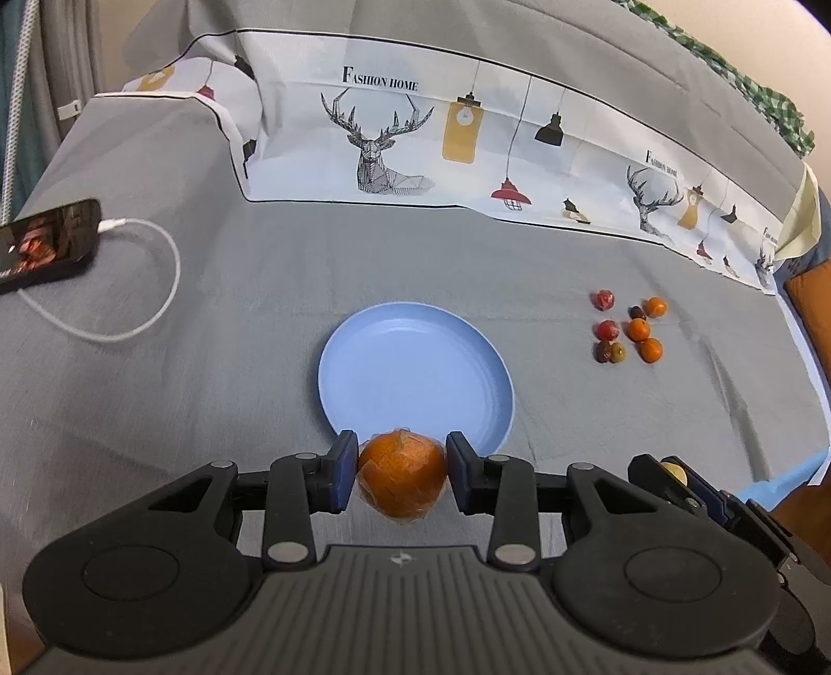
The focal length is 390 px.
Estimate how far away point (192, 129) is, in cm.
33.8
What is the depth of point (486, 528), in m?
0.33
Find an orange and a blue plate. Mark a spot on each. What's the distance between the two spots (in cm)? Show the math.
Orange: at (639, 329), depth ≈ 51.4 cm
Blue plate: at (414, 366), depth ≈ 40.5 cm
Offset across the image ≈ 35.2 cm
Depth offset = 51.4 - 40.5 = 10.9 cm
Total distance = sqrt(offset across the image^2 + depth offset^2) = sqrt(35.2^2 + 10.9^2) = 36.8 cm
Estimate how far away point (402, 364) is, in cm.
40.3
